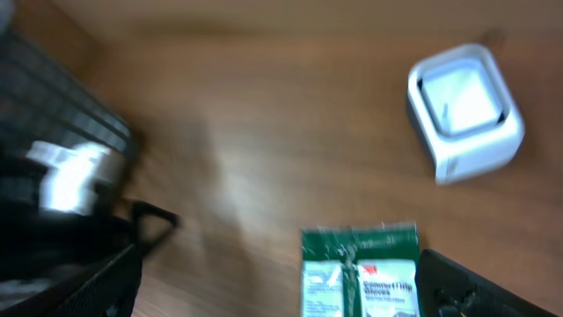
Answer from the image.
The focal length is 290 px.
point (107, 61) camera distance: 71.2 cm.
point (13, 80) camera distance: 35.2 cm.
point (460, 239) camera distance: 31.9 cm.
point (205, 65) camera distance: 58.3 cm.
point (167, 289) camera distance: 40.8 cm.
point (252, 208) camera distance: 41.8 cm.
